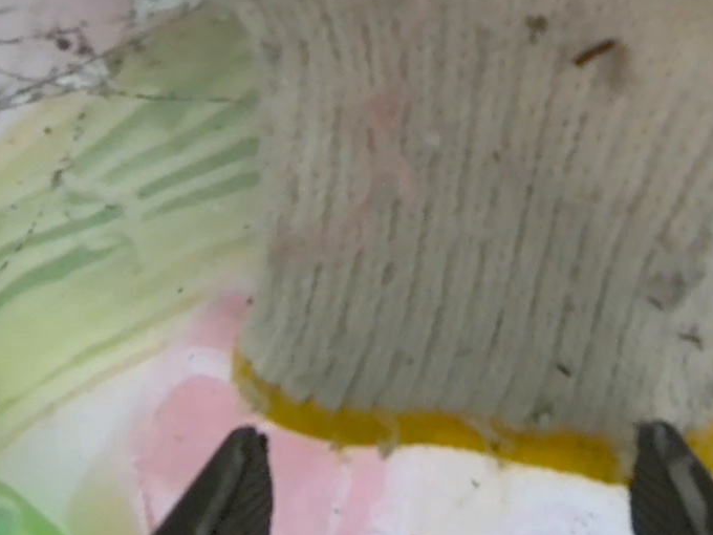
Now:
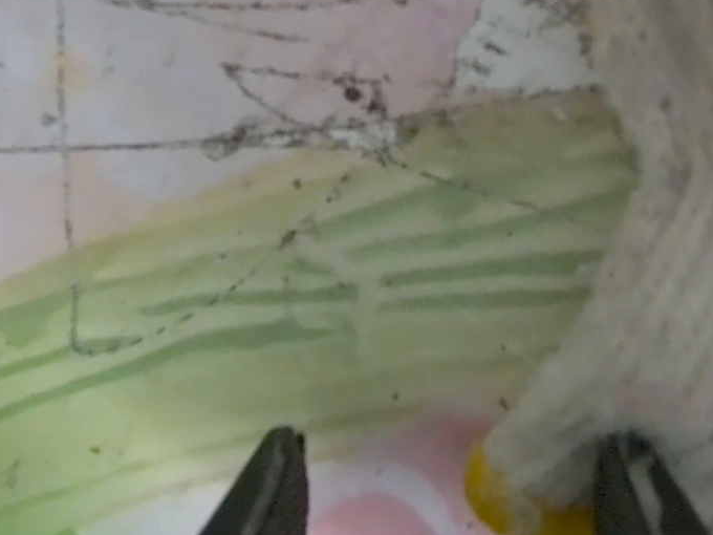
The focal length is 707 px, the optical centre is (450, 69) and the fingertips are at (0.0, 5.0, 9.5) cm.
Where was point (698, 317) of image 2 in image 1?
[314, 163]
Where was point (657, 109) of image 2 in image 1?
out of view
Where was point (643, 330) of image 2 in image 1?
[281, 188]
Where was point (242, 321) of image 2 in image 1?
[46, 257]
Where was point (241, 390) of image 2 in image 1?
[65, 316]
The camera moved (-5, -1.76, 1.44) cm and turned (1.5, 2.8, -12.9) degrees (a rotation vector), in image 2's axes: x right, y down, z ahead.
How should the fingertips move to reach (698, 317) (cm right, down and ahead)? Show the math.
In image 1: (314, 163)
Lens distortion: small
Without the rotation = (314, 163) rotated by (-1.5, -2.8, 12.9) degrees = (258, 146)
Shift in x = 258 - 698 = -440 px
Pixels from centre = 258 - 450 = -192 px
Depth = (focal length * move right - pixels from centre * move ahead) / shift = (707 * (-5) - (-192) * 1.44) / (-440) = (-3535 - (-276.48)) / (-440) = -3258.52 / (-440) = 7.4 cm
Right of the camera ≈ 2.6 cm
Down from the camera ≈ 2.4 cm
From the fingertips = (right, down, depth) - fingertips = (2.6, 2.4, 7.4) - (0.0, 5.0, 9.5) = (2.6, -2.6, -2.1) cm
If I closed now, would that point be between the fingertips? no
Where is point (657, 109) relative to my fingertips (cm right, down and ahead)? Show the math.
In image 1: out of view, so can't triangulate
Depth by eye ≈ 7.8 cm
Right of the camera = (x - centre x) * depth / focal length = (657 - 450) * 7.8 / 707 = 2.3 cm
Down from the camera = (y - centre y) * depth / focal length = (109 - 69) * 7.8 / 707 = 0.4 cm
From the fingertips = (right, down, depth) - fingertips = (2.3, 0.4, 7.8) - (0.0, 5.0, 9.5) = (2.3, -4.6, -1.7) cm
If I closed now, would that point be between the fingertips? no
